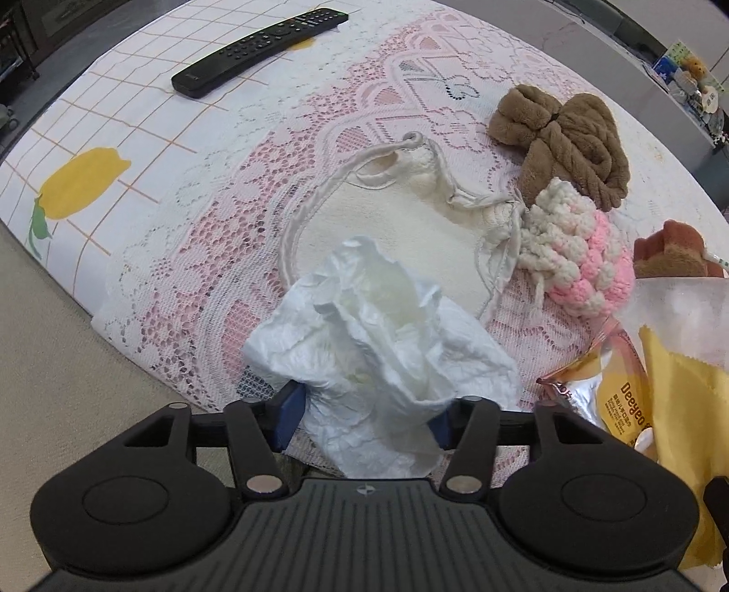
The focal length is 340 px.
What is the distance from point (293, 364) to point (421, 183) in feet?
0.454

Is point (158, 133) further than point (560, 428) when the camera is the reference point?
Yes

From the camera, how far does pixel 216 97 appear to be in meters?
0.226

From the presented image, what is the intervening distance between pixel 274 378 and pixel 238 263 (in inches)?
3.21

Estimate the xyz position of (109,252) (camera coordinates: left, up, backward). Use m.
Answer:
(0.167, 0.034, -0.173)

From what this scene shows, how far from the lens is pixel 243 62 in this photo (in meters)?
0.235

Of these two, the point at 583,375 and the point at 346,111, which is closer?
the point at 583,375

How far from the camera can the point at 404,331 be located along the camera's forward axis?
0.137 metres

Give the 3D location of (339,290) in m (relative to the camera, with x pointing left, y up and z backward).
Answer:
(0.011, 0.006, -0.142)

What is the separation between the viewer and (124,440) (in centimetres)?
6.5

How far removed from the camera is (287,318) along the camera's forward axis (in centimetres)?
14.1

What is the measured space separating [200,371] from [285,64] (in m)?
0.272

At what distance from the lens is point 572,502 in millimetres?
48

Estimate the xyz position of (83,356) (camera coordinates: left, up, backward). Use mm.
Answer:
(186, -34, -165)

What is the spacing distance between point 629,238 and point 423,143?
0.750 ft

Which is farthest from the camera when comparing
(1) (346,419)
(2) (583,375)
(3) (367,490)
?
(2) (583,375)

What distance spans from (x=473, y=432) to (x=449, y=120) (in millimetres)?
262

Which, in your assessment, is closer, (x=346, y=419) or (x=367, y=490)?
(x=367, y=490)

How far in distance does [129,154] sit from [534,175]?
31.3cm

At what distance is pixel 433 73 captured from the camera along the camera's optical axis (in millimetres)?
278

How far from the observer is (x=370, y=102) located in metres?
0.245

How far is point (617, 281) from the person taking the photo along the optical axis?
0.609ft

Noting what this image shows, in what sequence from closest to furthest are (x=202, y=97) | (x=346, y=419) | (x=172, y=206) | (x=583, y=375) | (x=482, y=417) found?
(x=482, y=417), (x=346, y=419), (x=583, y=375), (x=172, y=206), (x=202, y=97)
